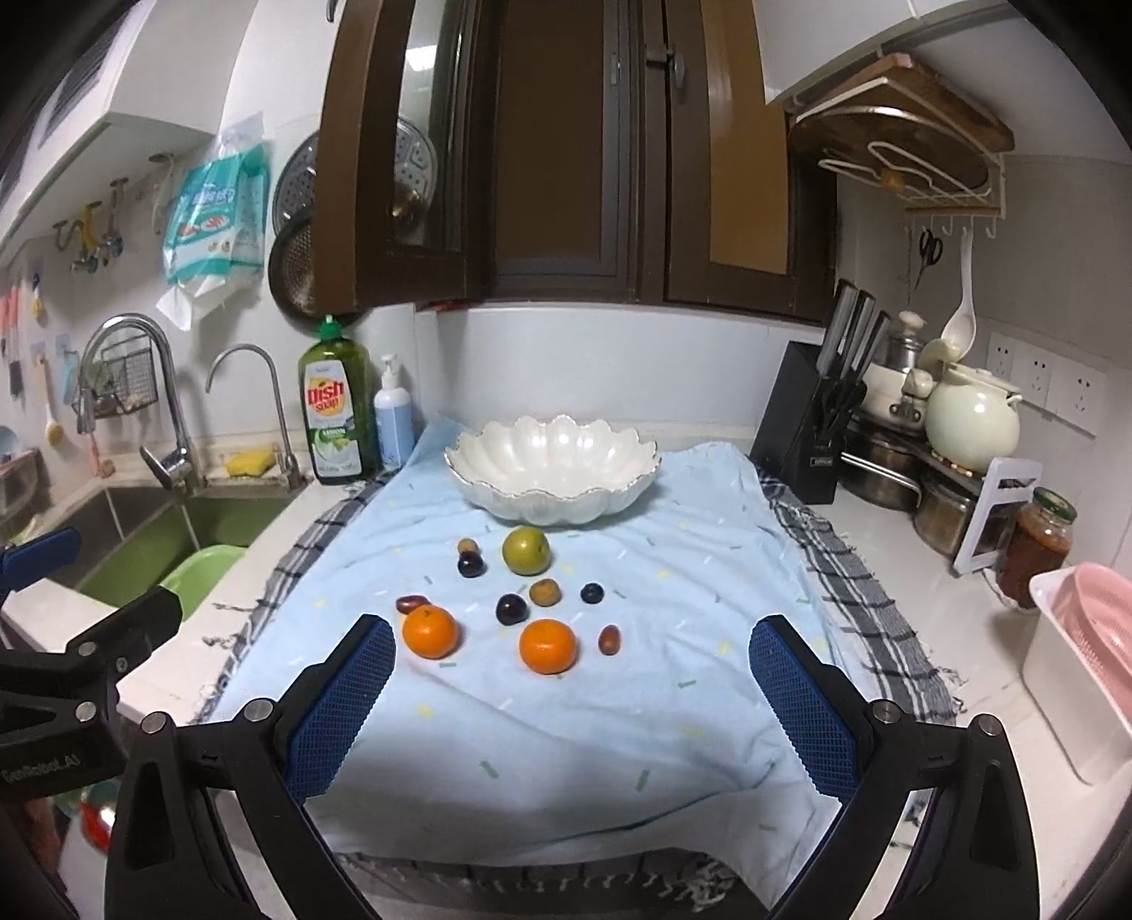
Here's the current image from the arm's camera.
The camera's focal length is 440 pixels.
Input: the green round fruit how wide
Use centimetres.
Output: Around 5 centimetres
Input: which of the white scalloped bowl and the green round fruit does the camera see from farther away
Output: The white scalloped bowl
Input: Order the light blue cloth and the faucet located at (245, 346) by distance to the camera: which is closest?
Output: The light blue cloth
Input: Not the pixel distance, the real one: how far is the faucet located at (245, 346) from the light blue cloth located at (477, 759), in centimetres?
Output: Around 64 centimetres
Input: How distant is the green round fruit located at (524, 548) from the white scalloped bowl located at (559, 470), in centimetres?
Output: Around 25 centimetres
